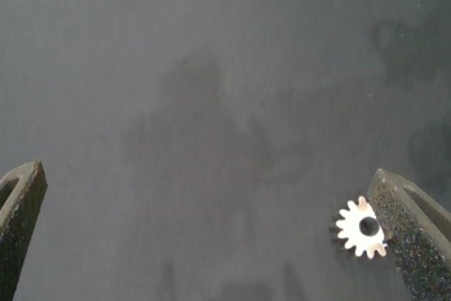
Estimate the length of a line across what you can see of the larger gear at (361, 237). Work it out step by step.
Physical size: about 4.6 cm
Opposite edges: (347, 206), (371, 258)
Size in pixels = sqrt((371 - 347)^2 + (258 - 206)^2) = 57 px
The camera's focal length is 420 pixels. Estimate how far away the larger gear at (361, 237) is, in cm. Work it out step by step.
Distance = focal length * physical size / size in pixels = 420 * 4.6 / 57 = 33.9 cm
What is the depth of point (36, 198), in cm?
11.5
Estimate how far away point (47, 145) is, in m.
0.425
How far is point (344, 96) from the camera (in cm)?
38.9
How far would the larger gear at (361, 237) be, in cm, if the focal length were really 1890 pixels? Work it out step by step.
Distance = focal length * physical size / size in pixels = 1890 * 4.6 / 57 = 152.5 cm
